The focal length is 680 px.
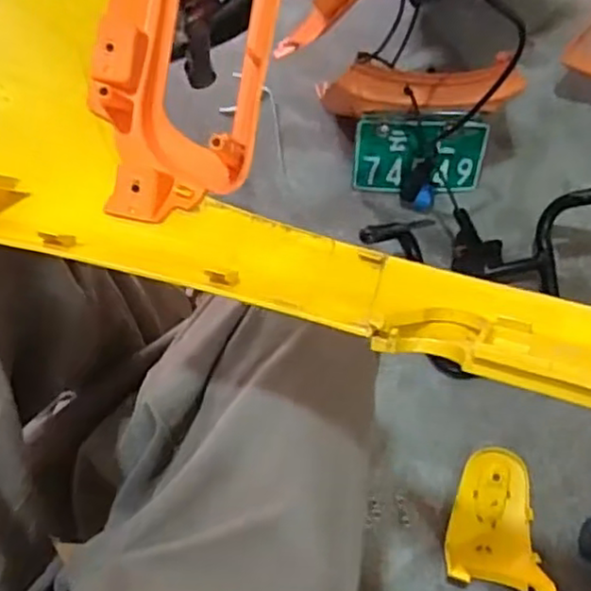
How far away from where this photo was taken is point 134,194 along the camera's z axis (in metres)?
0.345

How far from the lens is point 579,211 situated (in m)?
0.910

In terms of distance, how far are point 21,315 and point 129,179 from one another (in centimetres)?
11.8

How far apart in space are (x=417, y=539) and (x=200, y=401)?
0.445 metres

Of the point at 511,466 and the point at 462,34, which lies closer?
the point at 511,466

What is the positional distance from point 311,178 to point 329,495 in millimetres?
587

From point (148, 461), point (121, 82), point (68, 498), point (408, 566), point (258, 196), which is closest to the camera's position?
point (121, 82)

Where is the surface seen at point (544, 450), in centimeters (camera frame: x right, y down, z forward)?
(30.6, 19.1, 80.9)

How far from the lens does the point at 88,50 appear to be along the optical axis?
0.375 metres

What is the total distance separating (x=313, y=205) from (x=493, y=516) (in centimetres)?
44.5

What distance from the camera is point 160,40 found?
1.272ft

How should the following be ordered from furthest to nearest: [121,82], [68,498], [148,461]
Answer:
[68,498] → [148,461] → [121,82]

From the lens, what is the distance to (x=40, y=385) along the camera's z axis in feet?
1.403

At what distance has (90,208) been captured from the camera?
34.8 cm

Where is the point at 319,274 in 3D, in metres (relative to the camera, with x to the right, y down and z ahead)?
(0.011, -0.009, 0.301)

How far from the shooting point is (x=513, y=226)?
87.1cm

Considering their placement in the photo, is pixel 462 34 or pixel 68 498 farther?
pixel 462 34

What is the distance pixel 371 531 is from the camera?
0.763 m

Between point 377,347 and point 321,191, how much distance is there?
0.673 metres

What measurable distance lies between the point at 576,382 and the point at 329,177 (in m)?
0.726

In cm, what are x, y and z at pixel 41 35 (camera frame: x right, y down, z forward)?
(-13.3, -13.6, 37.1)

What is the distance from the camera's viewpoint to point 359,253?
312 mm

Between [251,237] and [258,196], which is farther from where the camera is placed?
[258,196]
